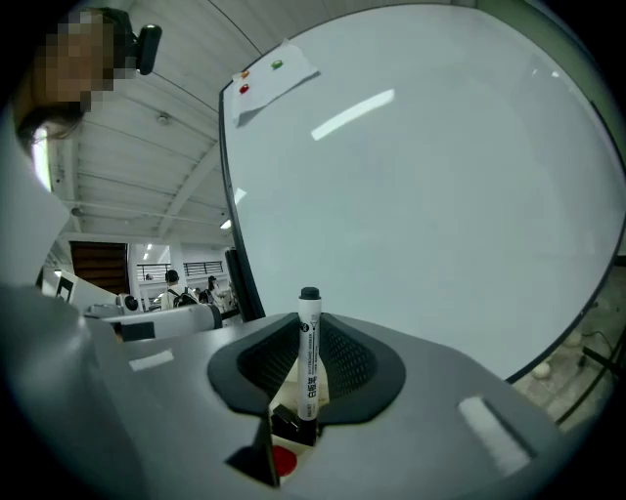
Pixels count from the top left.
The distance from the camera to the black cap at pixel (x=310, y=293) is 0.10 metres.
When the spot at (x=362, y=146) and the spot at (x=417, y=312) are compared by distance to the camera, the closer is the spot at (x=417, y=312).
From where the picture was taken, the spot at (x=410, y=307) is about 0.13 metres away.
